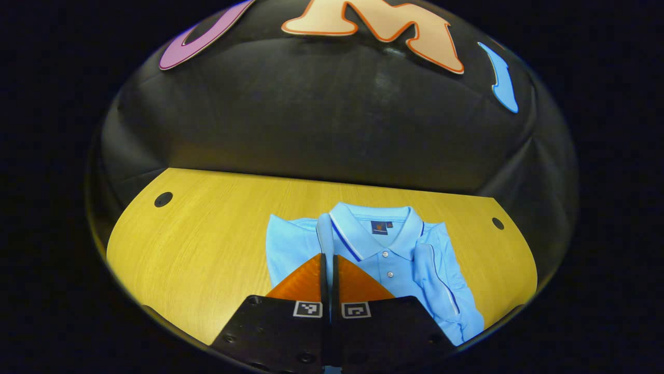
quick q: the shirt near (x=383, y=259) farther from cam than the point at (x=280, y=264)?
yes
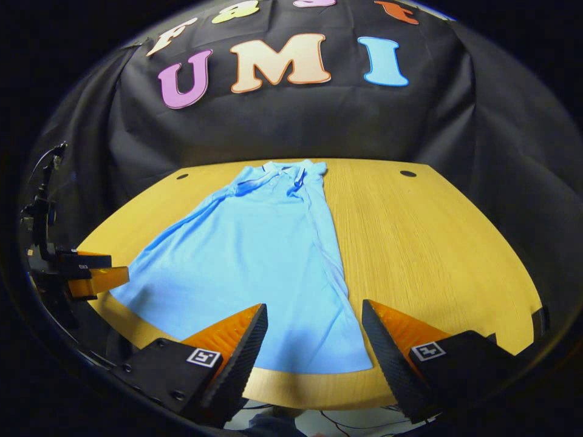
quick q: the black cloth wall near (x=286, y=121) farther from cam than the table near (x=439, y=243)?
yes
